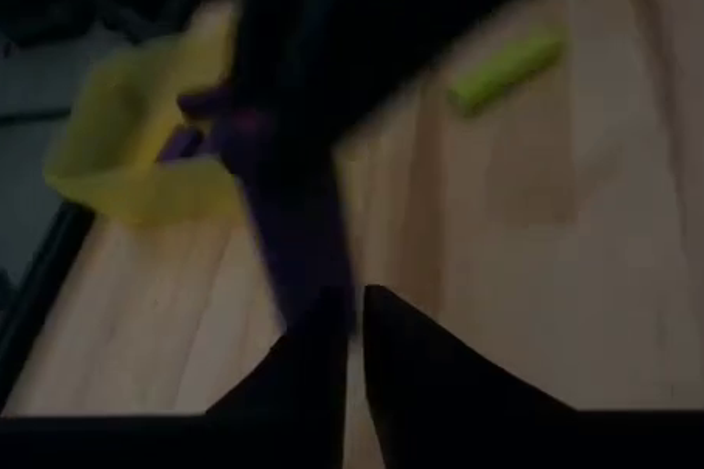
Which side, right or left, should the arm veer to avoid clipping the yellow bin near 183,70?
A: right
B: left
A
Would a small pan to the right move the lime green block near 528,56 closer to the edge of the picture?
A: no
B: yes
A
